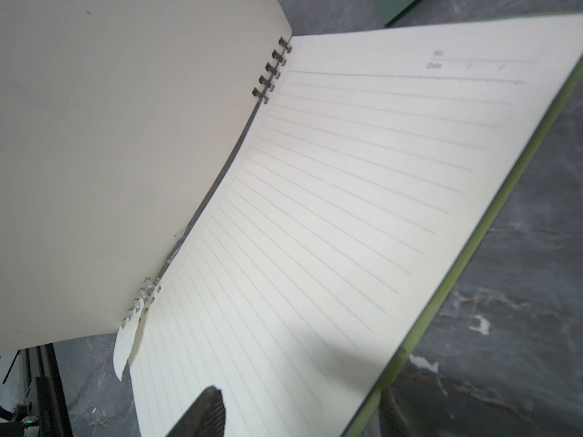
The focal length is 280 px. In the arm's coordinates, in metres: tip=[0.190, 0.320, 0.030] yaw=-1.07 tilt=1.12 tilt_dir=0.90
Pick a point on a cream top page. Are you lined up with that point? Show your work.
Cream top page: at (392, 128)
Going straight down, the gripper lands at: (336, 401)
Gap right in the picture ≈ 0.042 m
Gap up in the picture ≈ 0.104 m
Picture right, in the arm's axes = (cos(yaw), sin(yaw)) = (cos(-1.07), sin(-1.07)) = (0.480, -0.877)
Picture up, in the arm's axes = (-sin(yaw), cos(yaw)) = (0.877, 0.480)
Move = gap right × picture right + gap up × picture up = 0.042 × (0.480, -0.877) + 0.104 × (0.877, 0.480) = (0.111, 0.013) m
New position = tip + move = (0.190, 0.320) + (0.111, 0.013) = (0.301, 0.333) m
Distance to move = √(0.111² + 0.013²) = 0.112 m
Lined up (within 0.02 m)? 0.112 ≥ 0.02, so no
